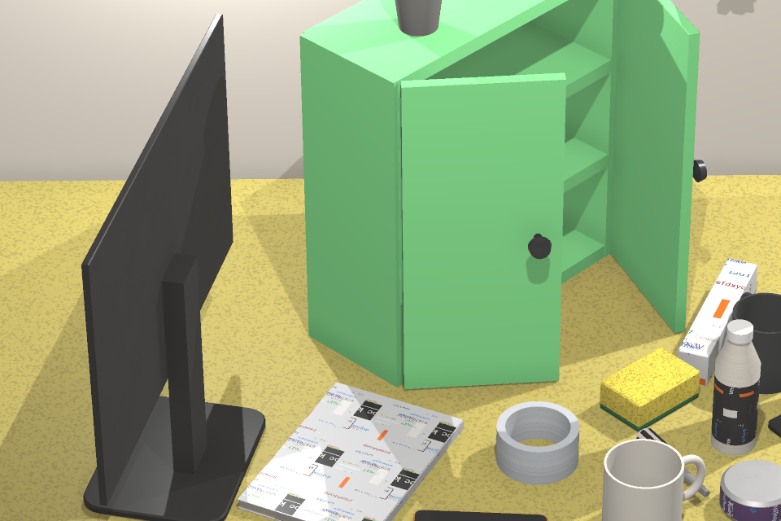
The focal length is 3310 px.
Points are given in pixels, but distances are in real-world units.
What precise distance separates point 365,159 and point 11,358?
53.3 cm

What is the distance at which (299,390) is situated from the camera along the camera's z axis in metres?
3.970

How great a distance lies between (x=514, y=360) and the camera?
12.966ft

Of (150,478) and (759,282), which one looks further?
(759,282)

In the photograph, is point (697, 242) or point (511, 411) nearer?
point (511, 411)

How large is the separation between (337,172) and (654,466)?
0.509m

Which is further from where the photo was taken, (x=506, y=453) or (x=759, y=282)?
(x=759, y=282)

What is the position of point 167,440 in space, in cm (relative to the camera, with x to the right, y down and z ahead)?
(-26.1, 21.1, 387.6)

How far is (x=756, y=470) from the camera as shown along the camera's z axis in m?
3.778

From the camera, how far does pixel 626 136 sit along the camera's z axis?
4058 millimetres

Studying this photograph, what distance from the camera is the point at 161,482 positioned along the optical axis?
381.2 cm

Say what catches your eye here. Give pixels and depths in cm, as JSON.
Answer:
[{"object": "sponge", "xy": [649, 389], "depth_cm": 389.8}, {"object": "bottle", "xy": [736, 391], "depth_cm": 380.5}]

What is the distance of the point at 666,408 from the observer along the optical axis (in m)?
3.912

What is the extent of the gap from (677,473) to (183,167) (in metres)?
0.654

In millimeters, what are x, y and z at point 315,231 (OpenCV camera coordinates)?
(-90, -35, 3957)

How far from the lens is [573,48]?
13.282 feet

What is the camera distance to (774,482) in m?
3.761

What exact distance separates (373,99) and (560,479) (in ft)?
1.609
